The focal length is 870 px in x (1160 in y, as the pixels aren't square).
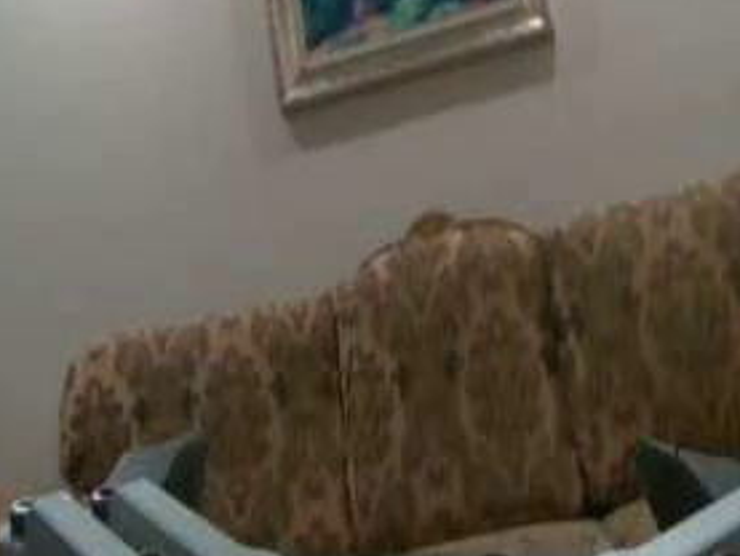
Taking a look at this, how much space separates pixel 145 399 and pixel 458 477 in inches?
32.00

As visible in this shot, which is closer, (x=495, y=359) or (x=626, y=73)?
(x=495, y=359)

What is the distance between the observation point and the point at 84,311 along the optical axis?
8.650 ft

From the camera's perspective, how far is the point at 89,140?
2658mm

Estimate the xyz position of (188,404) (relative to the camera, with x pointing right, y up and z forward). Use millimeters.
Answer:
(-458, -236, 2222)

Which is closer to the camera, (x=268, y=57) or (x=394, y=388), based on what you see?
(x=394, y=388)

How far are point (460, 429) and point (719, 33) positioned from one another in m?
1.120

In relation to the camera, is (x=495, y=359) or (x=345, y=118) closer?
(x=495, y=359)

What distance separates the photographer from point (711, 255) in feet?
6.694

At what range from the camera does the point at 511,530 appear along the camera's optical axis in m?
1.931

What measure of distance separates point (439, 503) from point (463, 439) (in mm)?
125

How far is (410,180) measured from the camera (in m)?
2.501

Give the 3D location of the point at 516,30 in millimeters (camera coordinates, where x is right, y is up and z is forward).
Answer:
(419, 531, 2443)

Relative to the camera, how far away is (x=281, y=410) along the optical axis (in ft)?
7.209

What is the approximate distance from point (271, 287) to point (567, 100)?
3.086ft

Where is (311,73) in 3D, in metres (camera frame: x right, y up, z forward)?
(-0.174, 0.457, 2.549)

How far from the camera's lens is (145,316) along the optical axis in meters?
2.603

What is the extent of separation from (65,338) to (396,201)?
3.445 feet

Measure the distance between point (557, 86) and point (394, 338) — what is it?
0.747 m

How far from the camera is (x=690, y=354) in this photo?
2003mm

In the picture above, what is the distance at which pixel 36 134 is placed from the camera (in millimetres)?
2687
